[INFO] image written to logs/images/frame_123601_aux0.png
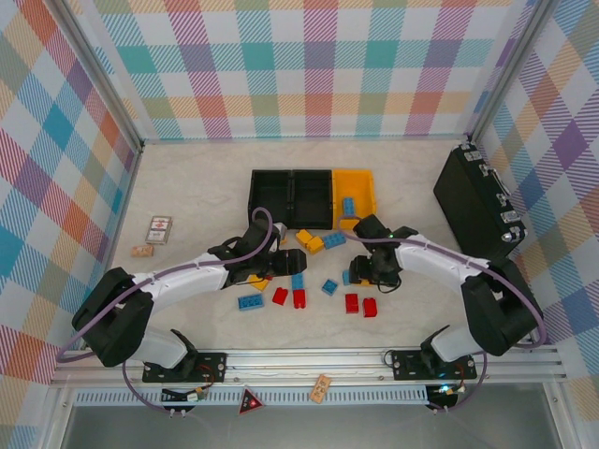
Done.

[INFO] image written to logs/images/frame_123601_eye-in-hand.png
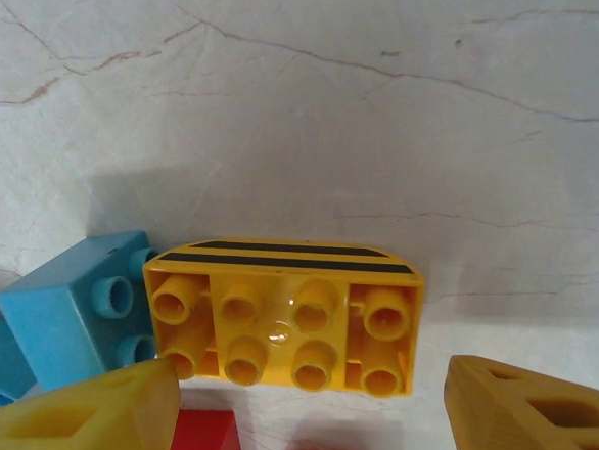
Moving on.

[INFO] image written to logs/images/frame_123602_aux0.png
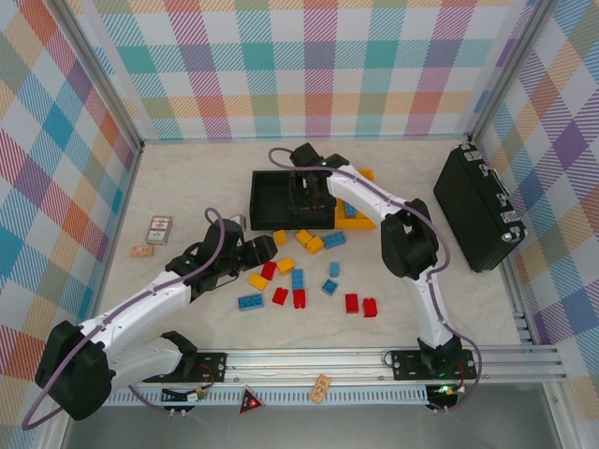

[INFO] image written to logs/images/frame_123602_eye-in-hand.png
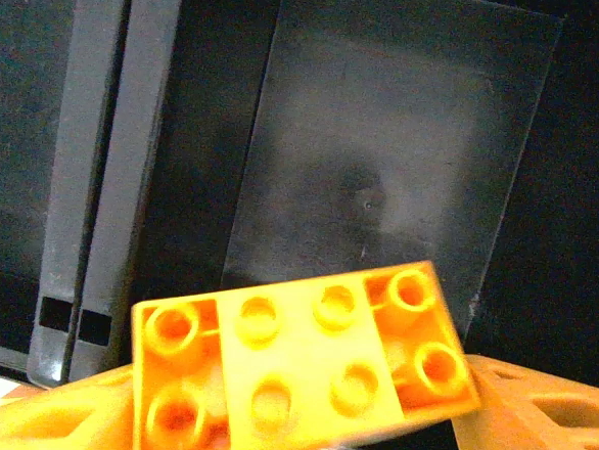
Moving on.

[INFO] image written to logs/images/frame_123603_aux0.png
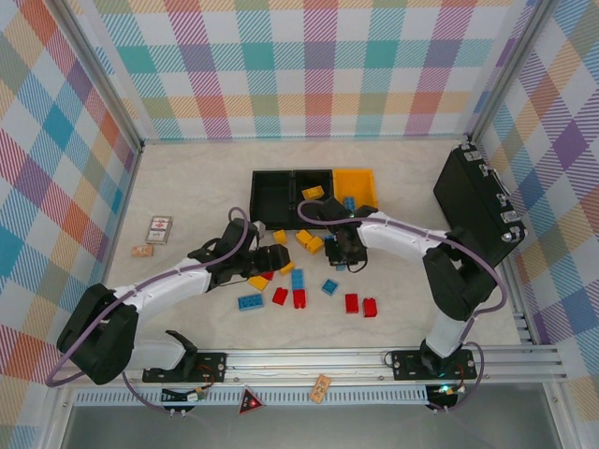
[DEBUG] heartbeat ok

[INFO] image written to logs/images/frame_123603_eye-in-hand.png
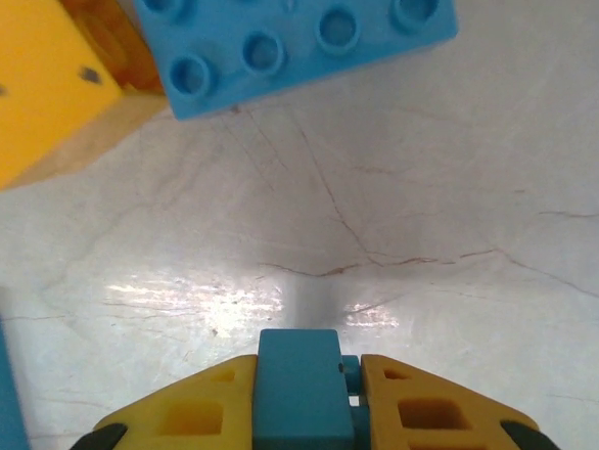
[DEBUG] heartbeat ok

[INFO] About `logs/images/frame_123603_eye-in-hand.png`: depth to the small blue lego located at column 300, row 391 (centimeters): 8
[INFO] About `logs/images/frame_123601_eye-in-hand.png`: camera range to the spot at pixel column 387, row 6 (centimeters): 8
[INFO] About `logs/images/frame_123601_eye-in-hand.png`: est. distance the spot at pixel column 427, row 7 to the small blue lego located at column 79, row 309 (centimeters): 10
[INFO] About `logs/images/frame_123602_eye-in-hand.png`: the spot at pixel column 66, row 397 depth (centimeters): 7
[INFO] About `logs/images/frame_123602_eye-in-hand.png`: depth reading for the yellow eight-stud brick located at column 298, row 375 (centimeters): 7
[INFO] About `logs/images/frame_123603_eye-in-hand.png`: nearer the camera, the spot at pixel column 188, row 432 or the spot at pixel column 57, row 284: spot at pixel column 188, row 432
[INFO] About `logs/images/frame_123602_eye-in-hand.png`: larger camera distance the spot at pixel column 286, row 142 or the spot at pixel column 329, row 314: spot at pixel column 286, row 142
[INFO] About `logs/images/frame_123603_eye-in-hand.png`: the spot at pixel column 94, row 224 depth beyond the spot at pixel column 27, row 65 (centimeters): 4
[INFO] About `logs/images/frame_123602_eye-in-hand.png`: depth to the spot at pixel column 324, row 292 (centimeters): 8
